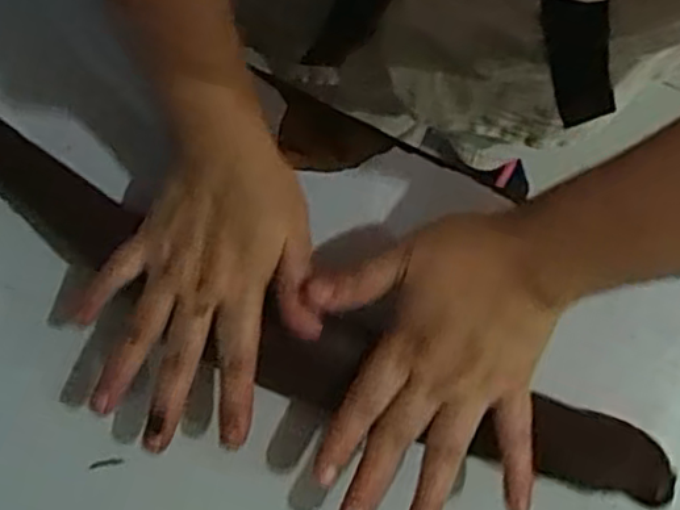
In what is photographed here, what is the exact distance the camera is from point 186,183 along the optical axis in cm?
46.7

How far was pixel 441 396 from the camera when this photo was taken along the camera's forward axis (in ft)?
1.515

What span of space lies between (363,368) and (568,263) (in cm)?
12.6

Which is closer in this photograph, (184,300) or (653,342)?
(184,300)

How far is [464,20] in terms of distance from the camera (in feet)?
1.513

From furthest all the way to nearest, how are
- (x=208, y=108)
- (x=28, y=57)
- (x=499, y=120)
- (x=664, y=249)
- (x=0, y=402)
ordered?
(x=499, y=120)
(x=28, y=57)
(x=0, y=402)
(x=208, y=108)
(x=664, y=249)

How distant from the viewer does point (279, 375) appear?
477mm

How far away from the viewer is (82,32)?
0.548 meters

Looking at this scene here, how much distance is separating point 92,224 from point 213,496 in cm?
18.6

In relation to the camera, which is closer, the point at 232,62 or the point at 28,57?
the point at 232,62

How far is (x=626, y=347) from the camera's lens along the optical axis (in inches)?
21.32

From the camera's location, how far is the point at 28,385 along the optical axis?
508 mm

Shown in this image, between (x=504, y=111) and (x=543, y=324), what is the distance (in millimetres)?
248

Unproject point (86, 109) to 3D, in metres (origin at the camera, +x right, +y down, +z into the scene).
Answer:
(-0.174, -0.099, 0.537)

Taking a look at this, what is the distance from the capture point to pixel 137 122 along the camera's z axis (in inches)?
21.02

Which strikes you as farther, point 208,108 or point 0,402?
point 0,402

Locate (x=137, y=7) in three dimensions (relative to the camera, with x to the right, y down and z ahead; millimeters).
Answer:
(-109, -133, 416)

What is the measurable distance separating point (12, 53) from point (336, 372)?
1.069ft

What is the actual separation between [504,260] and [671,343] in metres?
0.159

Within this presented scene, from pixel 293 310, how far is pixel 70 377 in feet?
0.525

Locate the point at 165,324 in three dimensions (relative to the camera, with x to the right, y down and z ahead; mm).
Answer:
(-102, 39, 473)

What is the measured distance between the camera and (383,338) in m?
0.464

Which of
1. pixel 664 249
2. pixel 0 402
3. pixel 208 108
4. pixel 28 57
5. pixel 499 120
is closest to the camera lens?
pixel 664 249
